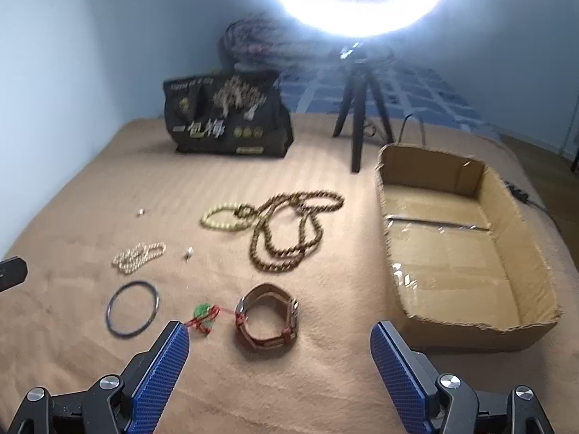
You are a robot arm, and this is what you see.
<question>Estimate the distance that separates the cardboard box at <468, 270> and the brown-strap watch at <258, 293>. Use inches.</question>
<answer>8.9 inches</answer>
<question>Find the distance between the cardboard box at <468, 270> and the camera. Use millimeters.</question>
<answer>259 millimeters</answer>
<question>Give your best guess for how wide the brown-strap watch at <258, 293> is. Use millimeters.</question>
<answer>54 millimeters</answer>
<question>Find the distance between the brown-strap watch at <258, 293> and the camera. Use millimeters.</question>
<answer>263 millimeters</answer>
